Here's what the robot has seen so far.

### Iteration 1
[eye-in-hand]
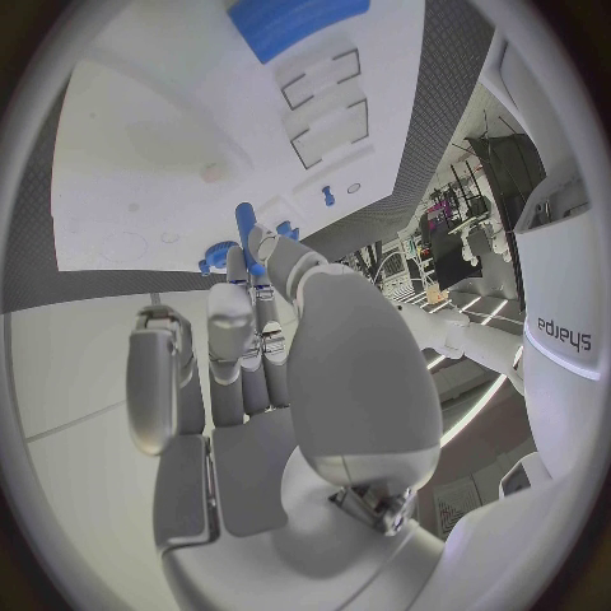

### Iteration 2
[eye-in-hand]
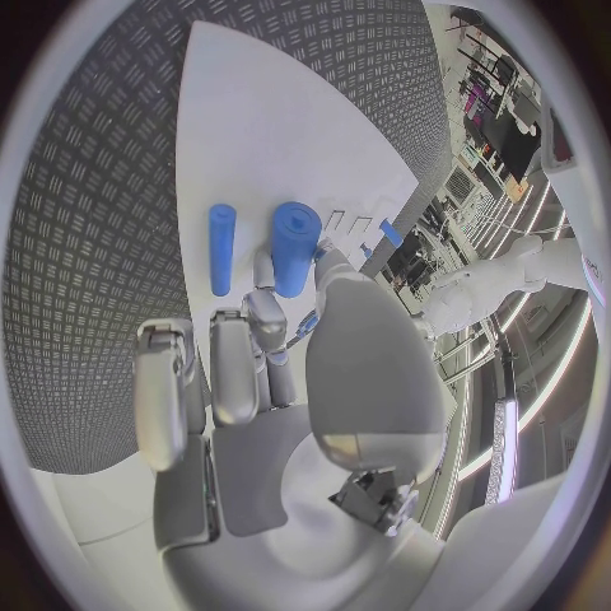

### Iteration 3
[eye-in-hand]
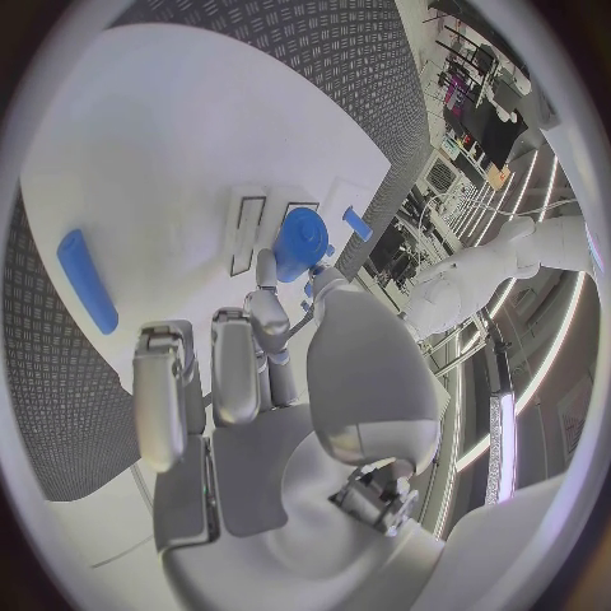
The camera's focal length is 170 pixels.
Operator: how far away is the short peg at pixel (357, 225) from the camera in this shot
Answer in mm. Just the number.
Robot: 214
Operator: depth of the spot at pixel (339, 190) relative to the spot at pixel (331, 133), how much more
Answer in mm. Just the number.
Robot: 67
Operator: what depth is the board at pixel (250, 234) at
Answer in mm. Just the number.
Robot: 116
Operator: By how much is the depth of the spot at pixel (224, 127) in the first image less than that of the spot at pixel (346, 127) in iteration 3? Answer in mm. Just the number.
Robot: 26
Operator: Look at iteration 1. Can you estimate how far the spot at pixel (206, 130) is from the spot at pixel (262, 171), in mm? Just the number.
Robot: 71
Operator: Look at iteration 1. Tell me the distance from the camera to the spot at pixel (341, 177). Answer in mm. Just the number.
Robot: 201
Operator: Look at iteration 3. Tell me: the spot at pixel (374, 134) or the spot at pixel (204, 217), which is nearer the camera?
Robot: spot at pixel (204, 217)
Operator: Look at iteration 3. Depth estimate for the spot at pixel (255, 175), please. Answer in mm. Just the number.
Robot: 98
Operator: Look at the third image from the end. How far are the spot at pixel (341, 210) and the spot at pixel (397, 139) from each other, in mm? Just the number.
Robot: 152
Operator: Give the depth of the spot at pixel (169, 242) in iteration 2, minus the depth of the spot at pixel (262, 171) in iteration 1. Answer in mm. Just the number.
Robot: -77
